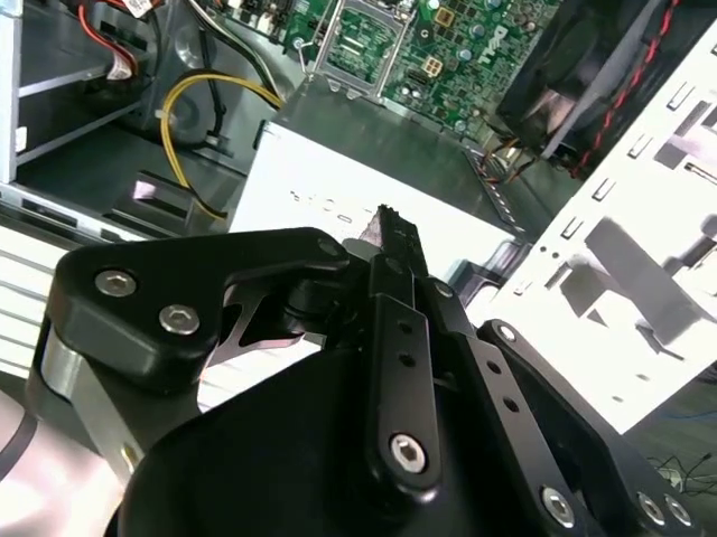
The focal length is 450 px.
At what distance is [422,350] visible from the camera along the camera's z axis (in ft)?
0.297

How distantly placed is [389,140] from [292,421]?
0.225 m

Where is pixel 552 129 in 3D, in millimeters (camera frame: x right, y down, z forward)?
(97, -68, 219)

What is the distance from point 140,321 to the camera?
2.86 inches

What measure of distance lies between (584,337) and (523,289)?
291 millimetres

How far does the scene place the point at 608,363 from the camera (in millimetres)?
484

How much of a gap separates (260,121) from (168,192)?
0.489ft

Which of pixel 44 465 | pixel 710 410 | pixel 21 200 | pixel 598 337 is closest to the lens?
pixel 21 200

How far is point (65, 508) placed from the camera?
392mm

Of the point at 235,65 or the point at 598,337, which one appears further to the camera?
the point at 598,337

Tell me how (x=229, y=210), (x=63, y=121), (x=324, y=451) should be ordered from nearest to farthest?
(x=324, y=451)
(x=63, y=121)
(x=229, y=210)

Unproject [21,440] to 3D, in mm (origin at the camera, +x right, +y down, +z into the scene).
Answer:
(-311, 163, 407)

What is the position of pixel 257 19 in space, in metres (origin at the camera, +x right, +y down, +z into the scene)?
(-0.067, -0.164, 0.293)

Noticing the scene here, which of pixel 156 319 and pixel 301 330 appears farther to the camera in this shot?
pixel 301 330

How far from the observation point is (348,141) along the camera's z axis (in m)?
0.231

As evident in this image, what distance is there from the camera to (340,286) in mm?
115

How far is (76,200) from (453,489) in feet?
0.896

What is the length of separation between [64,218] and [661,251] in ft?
1.511

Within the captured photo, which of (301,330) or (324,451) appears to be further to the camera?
(301,330)

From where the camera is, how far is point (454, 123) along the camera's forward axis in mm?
338

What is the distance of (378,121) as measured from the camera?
0.296m

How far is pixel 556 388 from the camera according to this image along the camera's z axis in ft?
0.338

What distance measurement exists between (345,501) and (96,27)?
37.4cm
